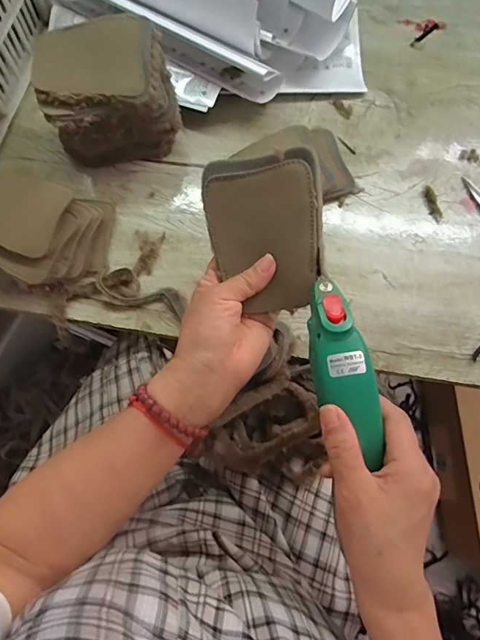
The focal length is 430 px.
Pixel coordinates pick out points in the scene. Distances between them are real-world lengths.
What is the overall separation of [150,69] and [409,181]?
32.3 centimetres

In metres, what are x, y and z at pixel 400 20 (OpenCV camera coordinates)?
(0.227, -0.423, 0.594)

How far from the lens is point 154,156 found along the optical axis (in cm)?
51.7

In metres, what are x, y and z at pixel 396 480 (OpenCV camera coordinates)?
(0.100, 0.103, 0.275)

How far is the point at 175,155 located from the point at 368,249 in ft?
0.87

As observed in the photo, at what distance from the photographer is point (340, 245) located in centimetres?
48.5

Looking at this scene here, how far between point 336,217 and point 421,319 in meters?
0.15

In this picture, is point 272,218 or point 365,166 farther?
point 365,166

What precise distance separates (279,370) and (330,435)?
5.73 inches

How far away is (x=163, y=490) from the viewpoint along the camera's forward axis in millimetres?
442

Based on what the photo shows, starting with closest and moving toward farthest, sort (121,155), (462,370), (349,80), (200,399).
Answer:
(200,399) → (462,370) → (121,155) → (349,80)

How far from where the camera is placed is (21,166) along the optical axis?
518mm

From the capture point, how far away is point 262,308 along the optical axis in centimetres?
35.5

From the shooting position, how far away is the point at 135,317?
0.47m

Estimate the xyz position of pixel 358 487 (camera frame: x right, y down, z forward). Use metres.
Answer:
(0.075, 0.105, 0.272)

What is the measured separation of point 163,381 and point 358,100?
17.92 inches

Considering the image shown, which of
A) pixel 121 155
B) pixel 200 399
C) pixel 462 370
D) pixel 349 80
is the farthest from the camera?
pixel 349 80

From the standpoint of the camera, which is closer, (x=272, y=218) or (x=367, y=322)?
(x=272, y=218)

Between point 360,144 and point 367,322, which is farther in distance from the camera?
point 360,144

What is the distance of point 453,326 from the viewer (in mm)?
463

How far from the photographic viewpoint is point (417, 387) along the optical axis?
38.24 inches

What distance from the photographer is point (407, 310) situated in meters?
0.47

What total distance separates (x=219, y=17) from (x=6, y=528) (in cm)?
56.9
